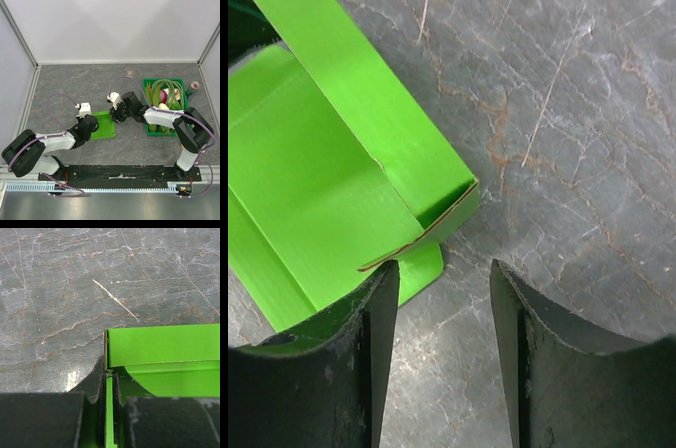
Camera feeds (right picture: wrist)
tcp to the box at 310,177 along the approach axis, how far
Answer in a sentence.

The gripper's remaining advance to be level with the box at 310,177 is 6.9 centimeters.

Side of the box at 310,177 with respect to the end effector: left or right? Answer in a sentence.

Horizontally, the box at 310,177 is offset from the gripper to the left.

